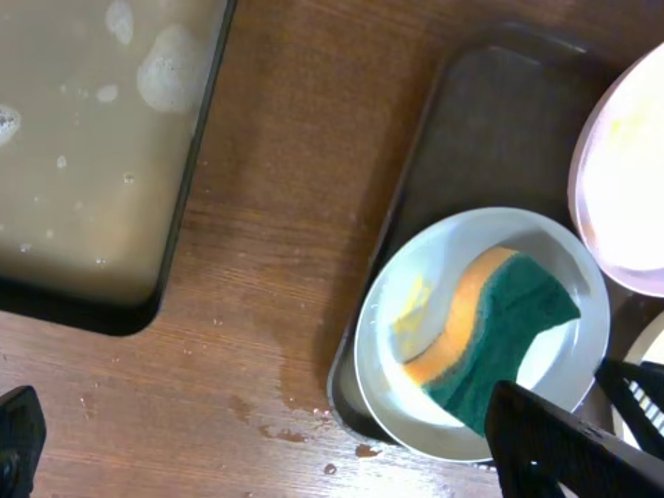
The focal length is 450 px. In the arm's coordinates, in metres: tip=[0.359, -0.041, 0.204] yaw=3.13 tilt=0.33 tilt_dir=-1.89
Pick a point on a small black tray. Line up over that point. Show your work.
Small black tray: pixel (520, 85)
Spot straight below the gripper: (235, 254)
Gap right in the picture ≈ 0.195 m
Gap up in the picture ≈ 0.115 m
Picture right, in the arm's axes = (cos(yaw), sin(yaw)) = (cos(3.13), sin(3.13)) = (-1.000, 0.012)
Picture up, in the arm's axes = (-sin(yaw), cos(yaw)) = (-0.012, -1.000)
Move = gap right × picture right + gap up × picture up = 0.195 × (-1.000, 0.012) + 0.115 × (-0.012, -1.000) = (-0.196, -0.113) m
Goal = tip + move = (0.359, -0.041) + (-0.196, -0.113) = (0.163, -0.154) m
Distance to move = √((-0.196)² + (-0.113)²) = 0.226 m
Lined up already (within 0.02 m)? 0.226 ≥ 0.02, so no
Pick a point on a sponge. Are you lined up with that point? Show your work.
Sponge: pixel (511, 302)
Spot straight below the gripper: (235, 254)
Gap right in the picture ≈ 0.181 m
Gap up in the picture ≈ -0.029 m
Picture right, in the arm's axes = (cos(yaw), sin(yaw)) = (cos(3.13), sin(3.13)) = (-1.000, 0.012)
Picture up, in the arm's axes = (-sin(yaw), cos(yaw)) = (-0.012, -1.000)
Move = gap right × picture right + gap up × picture up = 0.181 × (-1.000, 0.012) + (-0.029) × (-0.012, -1.000) = (-0.181, 0.031) m
Goal = tip + move = (0.359, -0.041) + (-0.181, 0.031) = (0.178, -0.010) m
Distance to move = √((-0.181)² + 0.031²) = 0.184 m
Lined up (within 0.02 m)? 0.184 ≥ 0.02, so no
